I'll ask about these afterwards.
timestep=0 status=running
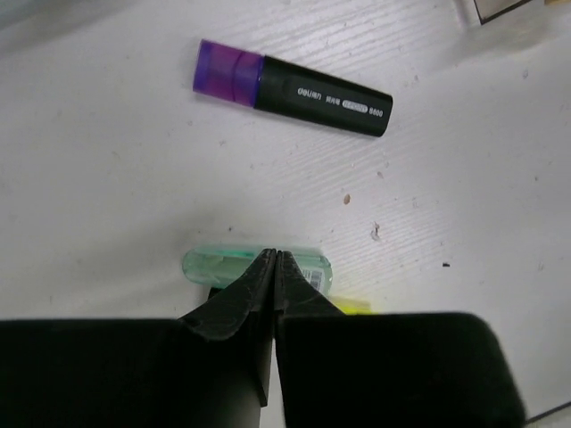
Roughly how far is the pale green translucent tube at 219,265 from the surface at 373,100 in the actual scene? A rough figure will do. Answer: 124 millimeters
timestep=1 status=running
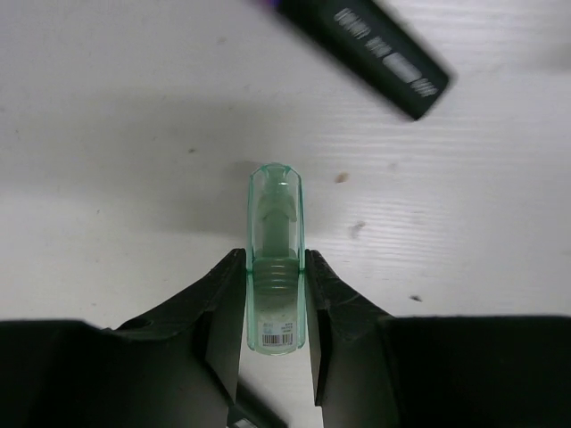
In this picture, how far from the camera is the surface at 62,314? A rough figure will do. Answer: 198 millimeters
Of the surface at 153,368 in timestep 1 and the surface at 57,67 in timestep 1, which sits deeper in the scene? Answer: the surface at 57,67 in timestep 1
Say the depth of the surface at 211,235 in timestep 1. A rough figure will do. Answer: 178 millimeters
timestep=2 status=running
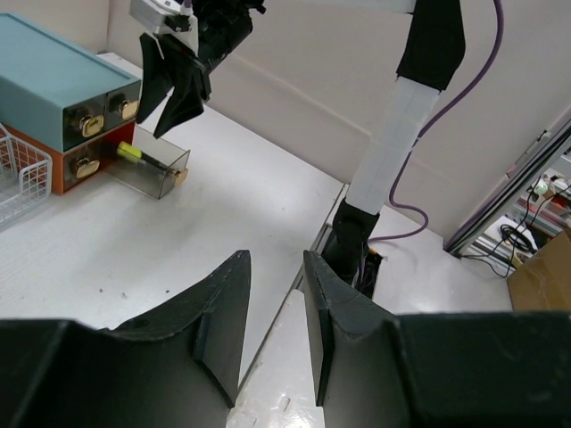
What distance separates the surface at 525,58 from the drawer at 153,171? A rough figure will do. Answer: 690 millimeters
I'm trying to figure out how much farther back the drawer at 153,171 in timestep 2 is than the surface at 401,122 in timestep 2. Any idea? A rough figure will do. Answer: 123 millimeters
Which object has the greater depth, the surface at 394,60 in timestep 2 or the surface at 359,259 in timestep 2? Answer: the surface at 394,60 in timestep 2
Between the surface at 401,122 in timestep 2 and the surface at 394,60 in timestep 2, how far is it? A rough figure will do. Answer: 352 millimeters
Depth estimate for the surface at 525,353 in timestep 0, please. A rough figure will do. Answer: 245 millimeters
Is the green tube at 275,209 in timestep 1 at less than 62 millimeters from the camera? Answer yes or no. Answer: no
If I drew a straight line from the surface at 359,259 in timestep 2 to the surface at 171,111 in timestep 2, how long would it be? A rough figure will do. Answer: 358 millimeters
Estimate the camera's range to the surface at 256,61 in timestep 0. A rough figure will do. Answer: 173 millimeters
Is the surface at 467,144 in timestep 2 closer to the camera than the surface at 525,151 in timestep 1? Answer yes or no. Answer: no
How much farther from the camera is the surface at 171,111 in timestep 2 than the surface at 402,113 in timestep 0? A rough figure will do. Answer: 256 millimeters
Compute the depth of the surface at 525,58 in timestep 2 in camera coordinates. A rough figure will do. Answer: 633 millimeters
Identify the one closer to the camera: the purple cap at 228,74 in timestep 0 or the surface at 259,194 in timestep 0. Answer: the purple cap at 228,74 in timestep 0
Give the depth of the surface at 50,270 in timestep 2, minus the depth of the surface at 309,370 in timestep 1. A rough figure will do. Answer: 216 millimeters
